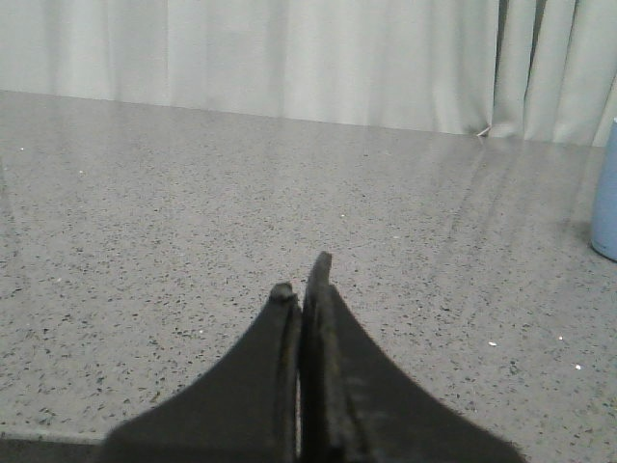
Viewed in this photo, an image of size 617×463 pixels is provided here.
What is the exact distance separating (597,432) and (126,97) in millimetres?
748

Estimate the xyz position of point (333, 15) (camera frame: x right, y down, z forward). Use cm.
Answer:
(3.6, -29.2, 71.5)

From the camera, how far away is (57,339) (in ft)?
0.774

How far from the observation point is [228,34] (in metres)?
0.724

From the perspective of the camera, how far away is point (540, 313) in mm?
300

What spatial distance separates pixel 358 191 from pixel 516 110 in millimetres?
431

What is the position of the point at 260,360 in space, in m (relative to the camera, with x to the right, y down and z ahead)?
(-0.008, 0.026, 0.081)

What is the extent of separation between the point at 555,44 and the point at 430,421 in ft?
2.668

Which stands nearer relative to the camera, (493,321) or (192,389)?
(192,389)

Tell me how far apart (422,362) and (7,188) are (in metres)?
0.366

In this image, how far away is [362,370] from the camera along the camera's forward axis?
0.259 ft

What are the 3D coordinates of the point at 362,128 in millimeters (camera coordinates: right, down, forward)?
(86, -131, 763)

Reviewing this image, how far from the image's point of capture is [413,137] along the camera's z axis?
0.738 meters

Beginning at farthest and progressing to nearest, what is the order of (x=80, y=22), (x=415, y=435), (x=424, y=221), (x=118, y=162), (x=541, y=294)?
(x=80, y=22), (x=118, y=162), (x=424, y=221), (x=541, y=294), (x=415, y=435)

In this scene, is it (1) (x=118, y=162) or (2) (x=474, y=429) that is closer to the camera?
(2) (x=474, y=429)

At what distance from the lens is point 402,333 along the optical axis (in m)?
0.266

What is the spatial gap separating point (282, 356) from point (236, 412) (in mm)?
22

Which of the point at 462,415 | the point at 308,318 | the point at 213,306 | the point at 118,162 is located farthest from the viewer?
the point at 118,162

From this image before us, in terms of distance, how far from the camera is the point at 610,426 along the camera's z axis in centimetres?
21.6

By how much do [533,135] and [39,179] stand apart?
721 millimetres

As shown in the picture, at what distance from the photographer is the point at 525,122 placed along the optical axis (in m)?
0.783

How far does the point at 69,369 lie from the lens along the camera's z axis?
0.714 ft

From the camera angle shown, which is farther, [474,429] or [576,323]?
[576,323]
